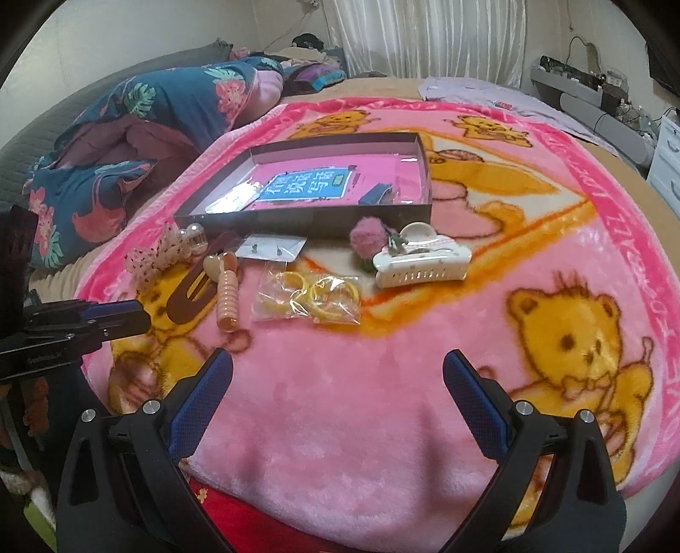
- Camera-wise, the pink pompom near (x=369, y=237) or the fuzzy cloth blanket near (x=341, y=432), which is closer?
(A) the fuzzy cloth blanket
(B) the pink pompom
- (A)
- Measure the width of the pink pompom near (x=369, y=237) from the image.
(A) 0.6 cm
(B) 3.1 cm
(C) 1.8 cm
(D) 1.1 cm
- (B)
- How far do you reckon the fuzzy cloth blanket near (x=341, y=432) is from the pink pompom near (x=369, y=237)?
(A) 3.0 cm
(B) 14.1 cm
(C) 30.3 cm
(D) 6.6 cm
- (B)
